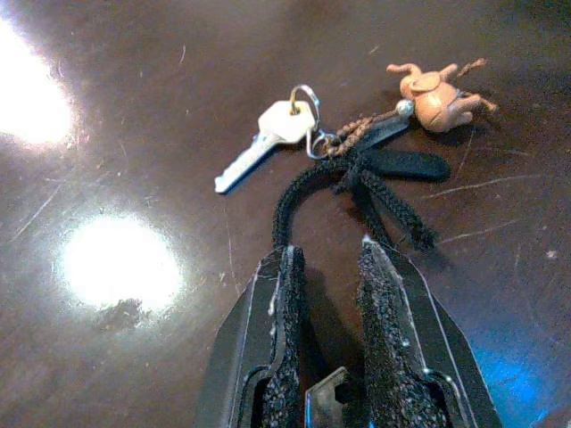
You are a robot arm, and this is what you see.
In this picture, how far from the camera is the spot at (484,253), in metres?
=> 0.121 m.
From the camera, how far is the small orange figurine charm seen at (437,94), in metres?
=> 0.130 m.
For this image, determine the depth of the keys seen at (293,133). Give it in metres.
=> 0.140 m.
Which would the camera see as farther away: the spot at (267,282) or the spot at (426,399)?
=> The spot at (267,282).
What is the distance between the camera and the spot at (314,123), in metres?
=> 0.142 m.
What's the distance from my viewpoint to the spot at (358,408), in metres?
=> 0.094 m.
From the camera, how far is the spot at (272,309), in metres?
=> 0.077 m.
